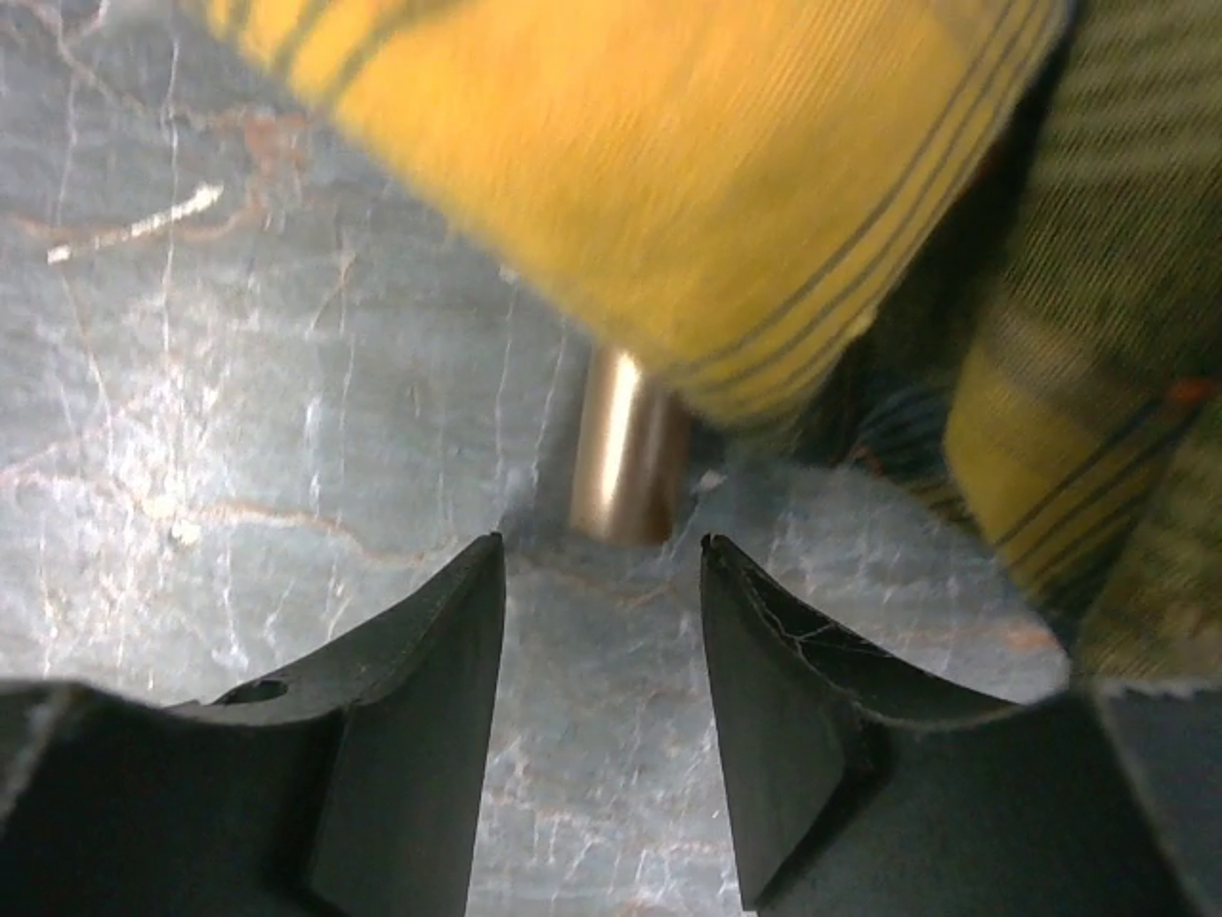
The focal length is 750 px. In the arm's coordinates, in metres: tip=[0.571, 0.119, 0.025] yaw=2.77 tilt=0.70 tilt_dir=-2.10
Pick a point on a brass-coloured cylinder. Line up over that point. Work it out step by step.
Brass-coloured cylinder: pixel (627, 459)
Where the gripper would land: (598, 537)
Offset right in the picture ≈ 0.002 m
Offset up in the picture ≈ 0.021 m
Picture right, in the arm's axes = (cos(yaw), sin(yaw)) = (cos(2.77), sin(2.77)) = (-0.932, 0.363)
Picture up, in the arm's axes = (-sin(yaw), cos(yaw)) = (-0.363, -0.932)
Move = offset right × picture right + offset up × picture up = 0.002 × (-0.932, 0.363) + 0.021 × (-0.363, -0.932) = (-0.009, -0.019) m
Target = tip + move = (0.571, 0.119) + (-0.009, -0.019) = (0.562, 0.100) m
Length of the move = √((-0.009)² + (-0.019)²) = 0.021 m
Lined up before the move (within 0.02 m)? 0.021 ≥ 0.02, so no
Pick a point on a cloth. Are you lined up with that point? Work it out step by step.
Cloth: pixel (707, 191)
Where the gripper would land: (598, 537)
Offset right in the picture ≈ -0.003 m
Offset up in the picture ≈ 0.056 m
Picture right, in the arm's axes = (cos(yaw), sin(yaw)) = (cos(2.77), sin(2.77)) = (-0.932, 0.363)
Picture up, in the arm's axes = (-sin(yaw), cos(yaw)) = (-0.363, -0.932)
Move = offset right × picture right + offset up × picture up = -0.003 × (-0.932, 0.363) + 0.056 × (-0.363, -0.932) = (-0.018, -0.053) m
Target = tip + move = (0.571, 0.119) + (-0.018, -0.053) = (0.553, 0.066) m
Length of the move = √((-0.018)² + (-0.053)²) = 0.056 m
Lined up (within 0.02 m)? 0.056 ≥ 0.02, so no
